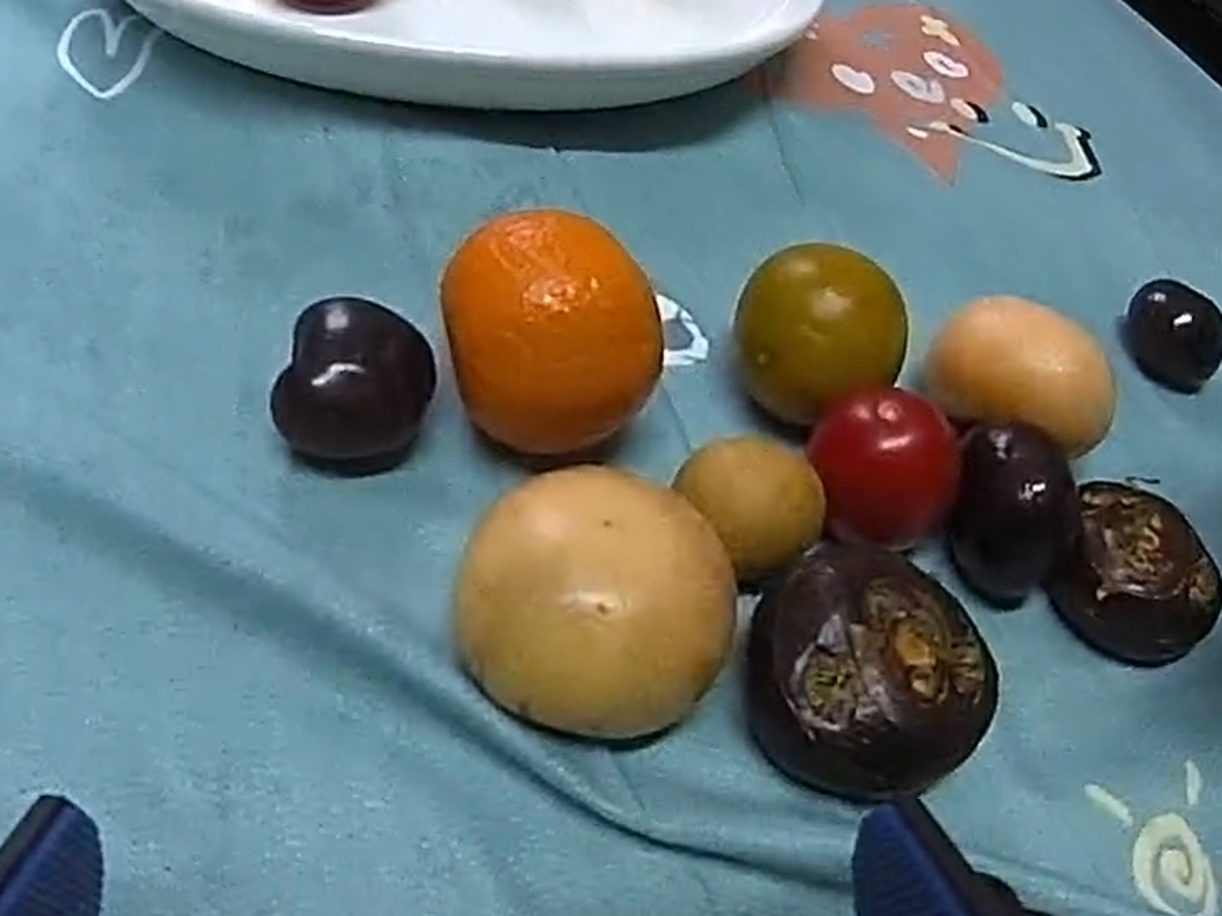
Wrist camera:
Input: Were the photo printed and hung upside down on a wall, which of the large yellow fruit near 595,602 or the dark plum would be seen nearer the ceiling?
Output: The large yellow fruit.
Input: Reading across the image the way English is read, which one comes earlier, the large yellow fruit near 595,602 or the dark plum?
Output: The dark plum.
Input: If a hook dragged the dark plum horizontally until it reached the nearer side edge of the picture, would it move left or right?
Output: Left.
